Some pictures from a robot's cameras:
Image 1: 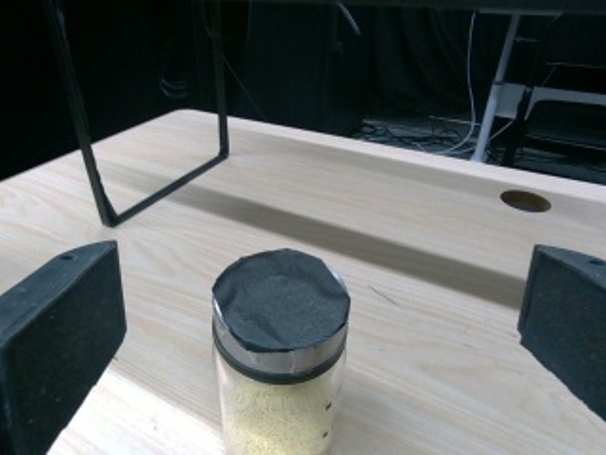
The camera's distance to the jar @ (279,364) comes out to 145 mm.
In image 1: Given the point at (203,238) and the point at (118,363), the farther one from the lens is the point at (203,238).
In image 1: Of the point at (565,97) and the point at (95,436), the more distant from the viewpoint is the point at (565,97).
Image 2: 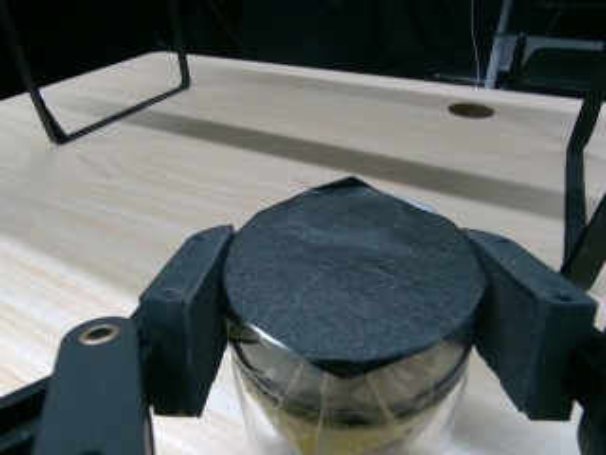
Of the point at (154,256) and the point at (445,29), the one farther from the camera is the point at (445,29).
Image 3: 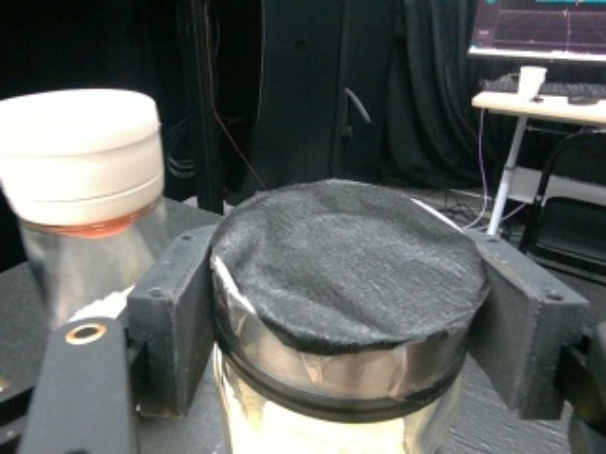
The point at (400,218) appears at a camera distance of 78 mm.
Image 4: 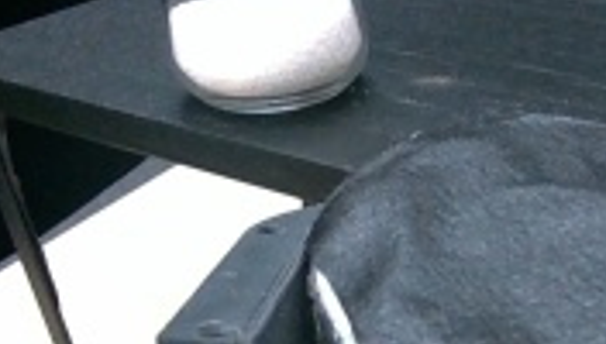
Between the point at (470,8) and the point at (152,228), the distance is 359 mm.
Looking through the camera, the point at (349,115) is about 251 mm away.
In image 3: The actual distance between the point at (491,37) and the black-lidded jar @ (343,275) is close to 1828 mm.
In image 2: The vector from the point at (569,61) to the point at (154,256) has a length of 1507 mm.
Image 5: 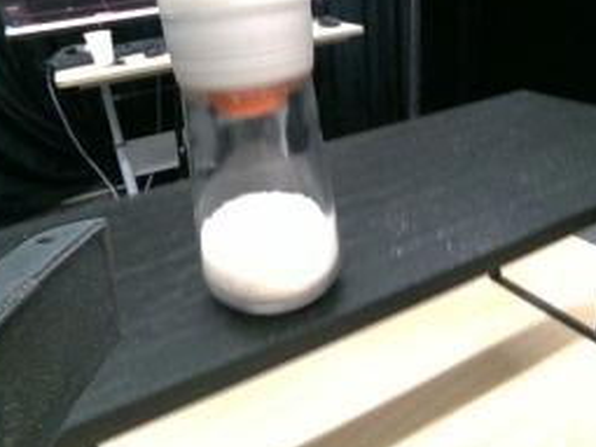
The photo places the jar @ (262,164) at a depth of 192 mm.
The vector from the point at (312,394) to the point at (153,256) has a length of 248 mm.
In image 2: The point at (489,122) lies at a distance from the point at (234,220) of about 293 mm.
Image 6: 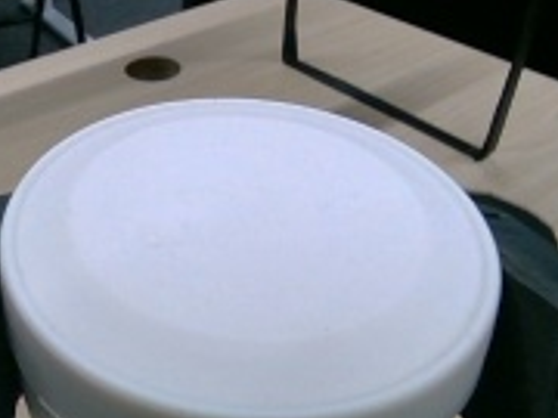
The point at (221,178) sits 74 mm from the camera.
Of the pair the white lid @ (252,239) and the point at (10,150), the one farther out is the point at (10,150).
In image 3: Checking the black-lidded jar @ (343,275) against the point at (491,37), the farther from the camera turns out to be the point at (491,37).
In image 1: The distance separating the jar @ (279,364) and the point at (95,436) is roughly 145 mm.
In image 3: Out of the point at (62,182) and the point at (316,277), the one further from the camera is the point at (62,182).
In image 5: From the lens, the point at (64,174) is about 2146 mm away.
